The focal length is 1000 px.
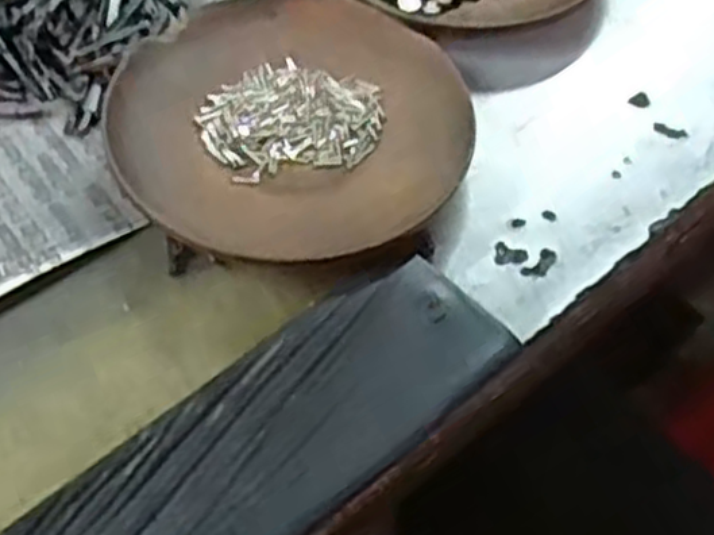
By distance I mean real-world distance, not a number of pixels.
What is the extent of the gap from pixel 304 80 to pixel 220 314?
0.293 ft

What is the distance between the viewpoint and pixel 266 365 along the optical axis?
0.912ft

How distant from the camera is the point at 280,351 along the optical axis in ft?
0.92

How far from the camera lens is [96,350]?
29.1 centimetres

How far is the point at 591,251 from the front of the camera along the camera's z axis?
31.3 centimetres

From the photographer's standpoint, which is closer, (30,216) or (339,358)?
(339,358)

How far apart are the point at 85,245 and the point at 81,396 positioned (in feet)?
0.16

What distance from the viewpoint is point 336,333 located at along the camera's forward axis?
0.28 meters

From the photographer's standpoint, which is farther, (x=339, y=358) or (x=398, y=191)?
(x=398, y=191)

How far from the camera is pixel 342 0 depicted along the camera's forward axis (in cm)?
35.5

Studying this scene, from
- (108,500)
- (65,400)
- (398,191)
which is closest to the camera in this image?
(108,500)

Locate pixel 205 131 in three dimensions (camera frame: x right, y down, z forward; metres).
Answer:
(-0.049, -0.044, 0.324)

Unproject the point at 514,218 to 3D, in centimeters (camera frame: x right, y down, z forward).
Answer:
(5.1, -1.6, 32.2)

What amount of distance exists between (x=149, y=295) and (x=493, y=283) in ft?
0.34

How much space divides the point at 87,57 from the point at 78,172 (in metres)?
0.04

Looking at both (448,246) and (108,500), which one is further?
(448,246)

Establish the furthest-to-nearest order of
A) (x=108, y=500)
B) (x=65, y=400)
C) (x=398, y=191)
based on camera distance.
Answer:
(x=398, y=191) → (x=65, y=400) → (x=108, y=500)

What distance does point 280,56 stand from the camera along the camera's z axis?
34.5 centimetres

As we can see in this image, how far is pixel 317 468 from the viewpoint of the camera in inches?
10.36

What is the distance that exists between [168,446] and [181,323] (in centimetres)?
4.4

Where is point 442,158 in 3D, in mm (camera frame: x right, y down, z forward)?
(27, -34, 316)

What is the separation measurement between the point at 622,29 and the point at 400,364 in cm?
17.4

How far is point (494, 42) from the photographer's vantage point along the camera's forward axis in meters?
0.36
